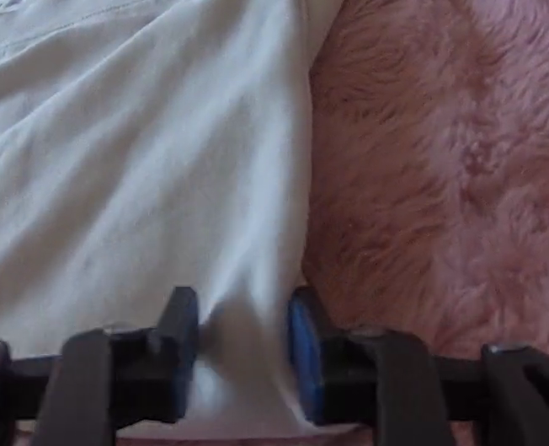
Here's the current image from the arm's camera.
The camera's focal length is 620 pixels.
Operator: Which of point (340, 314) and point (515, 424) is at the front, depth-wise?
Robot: Of point (340, 314) and point (515, 424), the camera is closer to point (515, 424).
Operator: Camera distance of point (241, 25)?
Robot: The photo places point (241, 25) at a depth of 25.0 centimeters.
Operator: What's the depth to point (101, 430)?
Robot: Point (101, 430) is at a depth of 7.0 centimeters.
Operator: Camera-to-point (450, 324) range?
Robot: The estimated depth of point (450, 324) from the camera is 16.4 centimeters.
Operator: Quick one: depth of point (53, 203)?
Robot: By my estimate, point (53, 203) is 19.4 centimeters from the camera.
